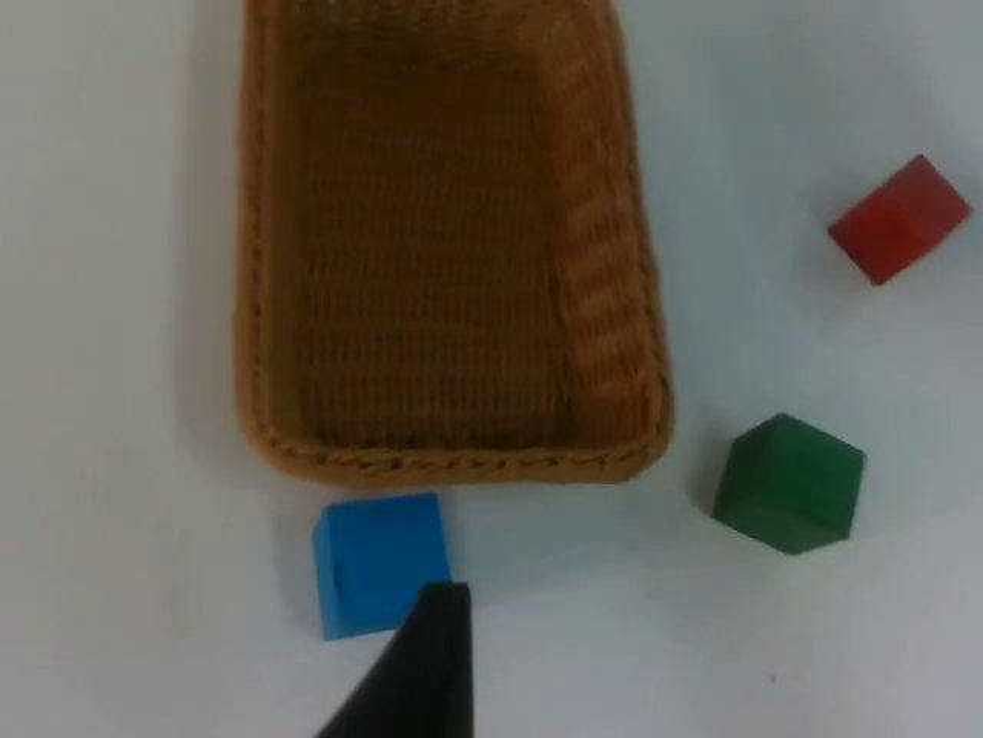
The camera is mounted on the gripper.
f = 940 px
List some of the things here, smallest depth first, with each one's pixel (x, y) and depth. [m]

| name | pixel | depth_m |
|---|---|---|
| blue cube | [374, 558] | 0.386 |
| green cube | [788, 485] | 0.456 |
| brown wicker basket | [447, 272] | 0.490 |
| red cube | [905, 219] | 0.545 |

